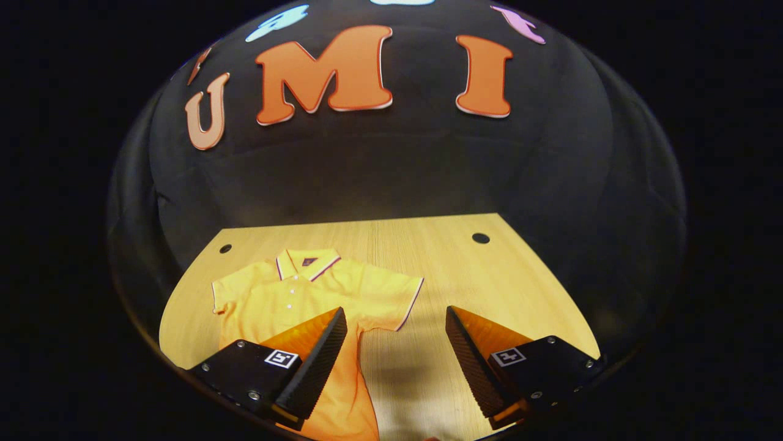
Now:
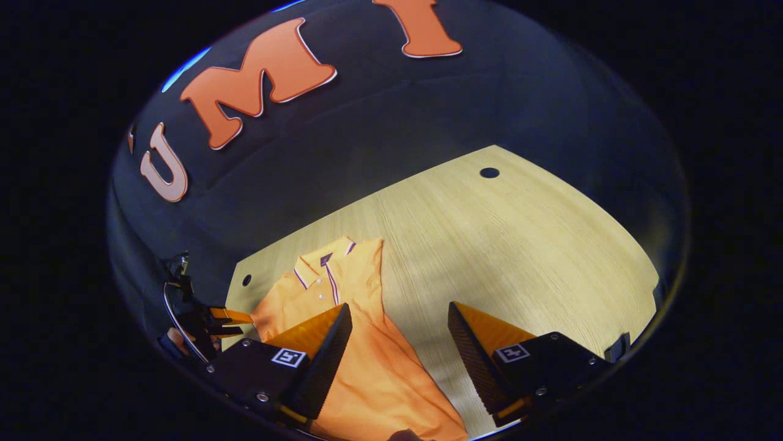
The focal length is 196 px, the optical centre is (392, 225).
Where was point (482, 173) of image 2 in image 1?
[474, 236]
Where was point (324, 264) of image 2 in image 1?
[306, 265]
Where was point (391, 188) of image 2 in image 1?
[390, 221]
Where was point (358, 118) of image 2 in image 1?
[393, 151]
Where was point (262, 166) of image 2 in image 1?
[291, 158]
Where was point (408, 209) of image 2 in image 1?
[397, 245]
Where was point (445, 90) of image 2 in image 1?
[477, 153]
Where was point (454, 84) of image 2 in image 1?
[488, 150]
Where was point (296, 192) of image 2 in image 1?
[309, 192]
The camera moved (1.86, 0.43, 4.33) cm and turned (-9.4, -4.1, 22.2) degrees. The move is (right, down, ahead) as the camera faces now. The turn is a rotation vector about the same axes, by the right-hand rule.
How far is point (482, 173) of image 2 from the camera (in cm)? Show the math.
Same point in image 1: (474, 236)
Lens distortion: too large to triangulate
Depth by eye: about 48.5 cm
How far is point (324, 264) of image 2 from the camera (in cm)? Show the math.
Same point in image 1: (306, 265)
Lens distortion: too large to triangulate
Depth by eye: about 41.8 cm
